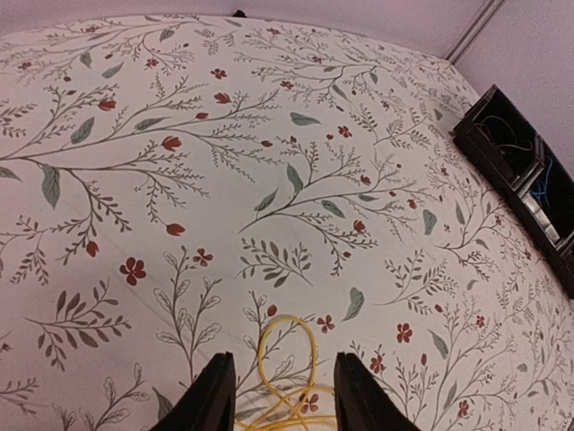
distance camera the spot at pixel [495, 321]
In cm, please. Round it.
25 centimeters.
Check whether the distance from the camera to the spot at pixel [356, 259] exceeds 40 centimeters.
Nope.
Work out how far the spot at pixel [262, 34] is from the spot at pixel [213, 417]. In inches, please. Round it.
16 inches.
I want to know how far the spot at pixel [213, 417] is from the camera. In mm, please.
67 millimeters.
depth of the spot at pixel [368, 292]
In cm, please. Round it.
22 centimeters.
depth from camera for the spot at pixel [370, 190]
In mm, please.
273 millimeters.
